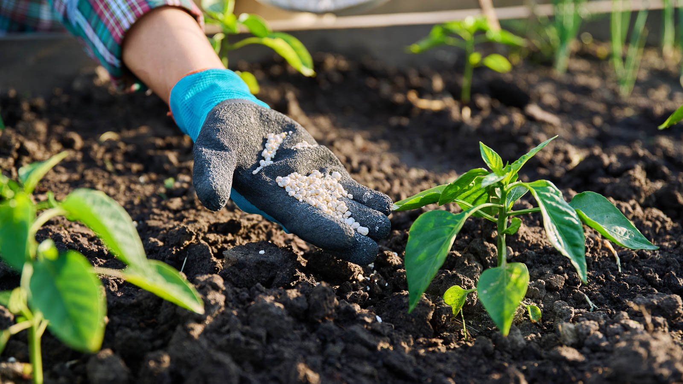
| farther from camera (the gardening glove vs the green leaf at x=430, y=248) | the gardening glove |
| the blurred plant in background at x=468, y=43-the blue glove cuff closer to camera | the blue glove cuff |
| the blurred plant in background at x=468, y=43 ↔ the gardening glove at x=258, y=192 distance | 495 millimeters |
